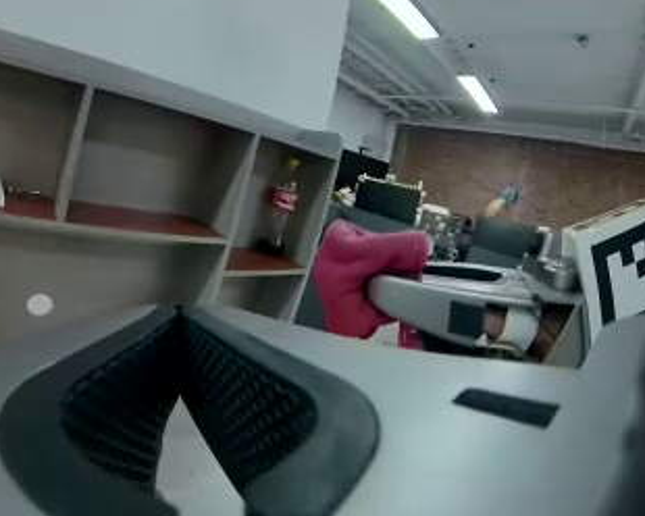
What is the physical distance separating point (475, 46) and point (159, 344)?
4257 millimetres

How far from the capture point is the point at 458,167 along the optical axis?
19.279 feet

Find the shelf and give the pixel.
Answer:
(65, 202)

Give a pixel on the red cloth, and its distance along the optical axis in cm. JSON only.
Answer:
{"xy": [363, 267], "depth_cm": 22.7}

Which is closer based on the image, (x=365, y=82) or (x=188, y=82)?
(x=188, y=82)

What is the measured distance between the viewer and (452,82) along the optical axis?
429.3 cm

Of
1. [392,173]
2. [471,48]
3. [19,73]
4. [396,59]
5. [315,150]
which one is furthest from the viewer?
[392,173]

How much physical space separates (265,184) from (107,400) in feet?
2.412

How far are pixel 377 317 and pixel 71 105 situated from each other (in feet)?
1.730

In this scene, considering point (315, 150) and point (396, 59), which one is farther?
point (396, 59)

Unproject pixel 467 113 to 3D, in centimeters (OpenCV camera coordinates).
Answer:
(275.3, -235.0, 550.7)

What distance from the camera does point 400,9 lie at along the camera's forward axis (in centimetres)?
189.7

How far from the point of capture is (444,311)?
0.676 ft

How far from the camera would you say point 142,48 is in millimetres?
411

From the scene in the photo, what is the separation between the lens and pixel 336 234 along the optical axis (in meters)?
0.238

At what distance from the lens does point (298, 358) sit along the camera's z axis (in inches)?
3.42

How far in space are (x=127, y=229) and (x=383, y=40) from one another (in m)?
3.937

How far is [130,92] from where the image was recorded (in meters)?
0.332

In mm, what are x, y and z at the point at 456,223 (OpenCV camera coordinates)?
(1172, -248, 2911)
